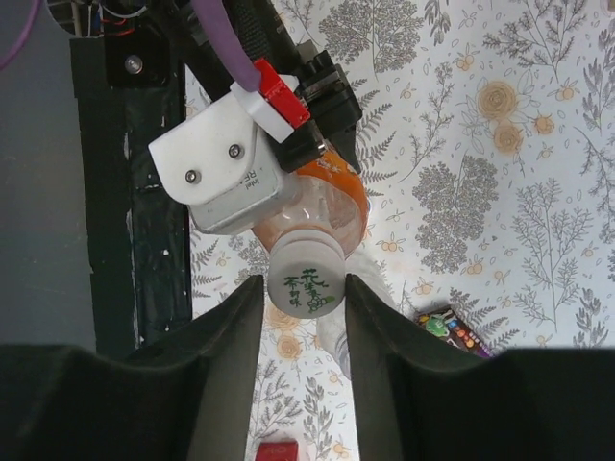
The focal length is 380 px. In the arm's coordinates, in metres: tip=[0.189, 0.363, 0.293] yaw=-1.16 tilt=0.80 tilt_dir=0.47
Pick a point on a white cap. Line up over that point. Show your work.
White cap: pixel (306, 280)
Spot straight below the gripper: (304, 283)
Gap right in the image: about 0.001 m
Gap up in the image: about 0.003 m
Image right, in the arm's axes = (cos(yaw), sin(yaw)) = (cos(-1.16), sin(-1.16)) = (0.399, -0.917)
Image up, in the arm's axes = (-sin(yaw), cos(yaw)) = (0.917, 0.399)
Move = gap right * image right + gap up * image up = 0.001 * (0.399, -0.917) + 0.003 * (0.917, 0.399) = (0.003, 0.000) m
Target = tip + move = (0.189, 0.363) + (0.003, 0.000) = (0.192, 0.363) m
Distance to move = sqrt(0.003^2 + 0.000^2) = 0.003 m
Lined up already (within 0.02 m)? 0.003 < 0.02, so yes
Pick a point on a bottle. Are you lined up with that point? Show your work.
Bottle: pixel (317, 230)
Spot straight below the gripper: (304, 283)
Gap right in the image: about 0.006 m
Gap up in the image: about 0.020 m
Image right, in the arm's axes = (cos(yaw), sin(yaw)) = (cos(-1.16), sin(-1.16)) = (0.399, -0.917)
Image up, in the arm's axes = (-sin(yaw), cos(yaw)) = (0.917, 0.399)
Move = gap right * image right + gap up * image up = 0.006 * (0.399, -0.917) + 0.020 * (0.917, 0.399) = (0.021, 0.002) m
Target = tip + move = (0.189, 0.363) + (0.021, 0.002) = (0.210, 0.365) m
Distance to move = sqrt(0.021^2 + 0.002^2) = 0.021 m
Lined up (within 0.02 m)? 0.021 >= 0.02, so no
